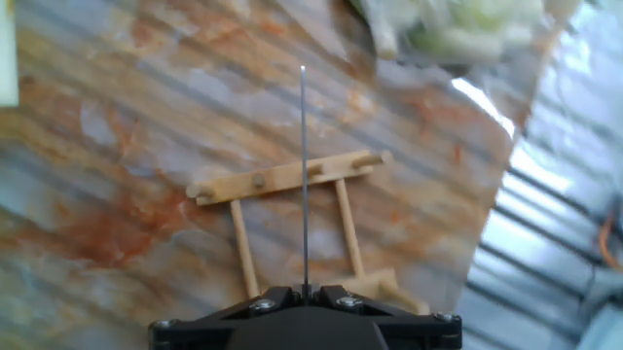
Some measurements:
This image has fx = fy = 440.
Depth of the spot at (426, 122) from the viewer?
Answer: 0.417 m
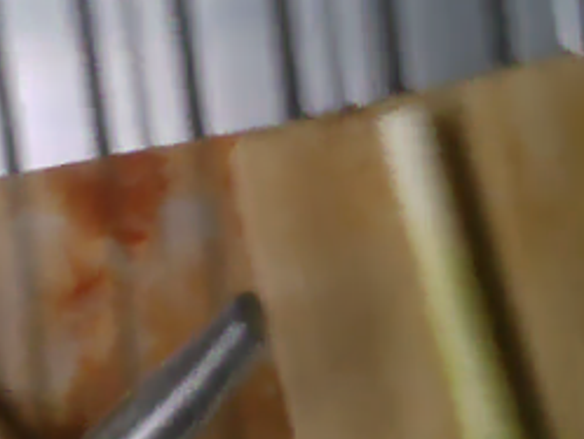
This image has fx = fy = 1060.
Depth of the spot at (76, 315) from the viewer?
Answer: 0.433 m
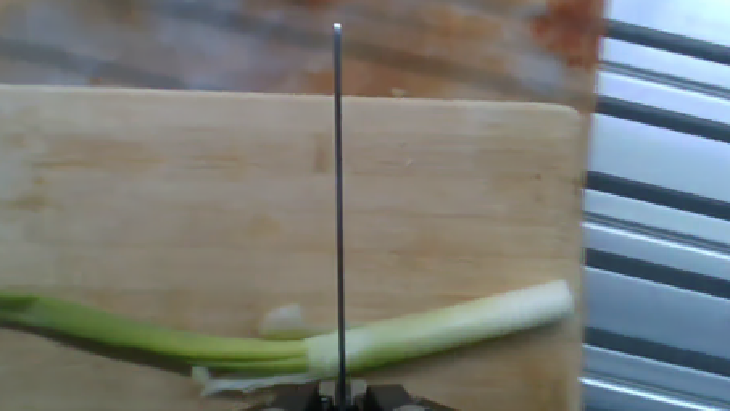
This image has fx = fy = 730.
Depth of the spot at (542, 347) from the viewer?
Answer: 0.368 m
